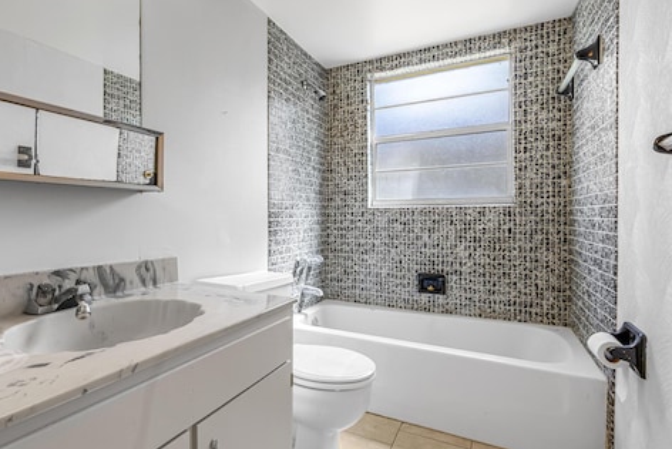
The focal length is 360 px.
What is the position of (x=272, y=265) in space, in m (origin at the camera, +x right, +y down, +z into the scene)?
(-0.41, 0.25, 2.26)

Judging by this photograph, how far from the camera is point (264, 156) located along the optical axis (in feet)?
7.16

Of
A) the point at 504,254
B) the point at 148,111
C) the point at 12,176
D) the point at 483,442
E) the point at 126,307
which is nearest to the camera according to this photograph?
the point at 12,176

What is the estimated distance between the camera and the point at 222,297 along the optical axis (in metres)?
1.26

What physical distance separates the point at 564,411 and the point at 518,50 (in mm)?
2111

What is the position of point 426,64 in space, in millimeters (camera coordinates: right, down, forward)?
(652, -1192, 2726)

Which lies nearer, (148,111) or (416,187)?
(148,111)

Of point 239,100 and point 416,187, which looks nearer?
point 239,100

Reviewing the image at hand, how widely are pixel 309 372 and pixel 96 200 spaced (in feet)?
3.48

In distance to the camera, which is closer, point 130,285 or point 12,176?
point 12,176

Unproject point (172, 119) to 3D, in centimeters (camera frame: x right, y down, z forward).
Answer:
(-73, -47, 151)

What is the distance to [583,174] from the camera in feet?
6.98

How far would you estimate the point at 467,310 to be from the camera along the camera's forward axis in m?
2.66

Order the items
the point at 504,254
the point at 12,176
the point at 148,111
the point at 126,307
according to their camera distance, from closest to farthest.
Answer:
the point at 12,176
the point at 126,307
the point at 148,111
the point at 504,254

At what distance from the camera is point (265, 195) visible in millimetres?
2203

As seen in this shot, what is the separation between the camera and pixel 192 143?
1631mm

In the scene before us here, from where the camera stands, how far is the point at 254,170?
209cm

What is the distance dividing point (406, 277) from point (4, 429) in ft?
8.23

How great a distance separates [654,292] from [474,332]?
1.51 m

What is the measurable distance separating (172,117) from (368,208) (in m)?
1.73

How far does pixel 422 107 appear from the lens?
2837 mm

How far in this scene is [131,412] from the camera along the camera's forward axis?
69cm

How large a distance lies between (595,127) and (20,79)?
2355mm
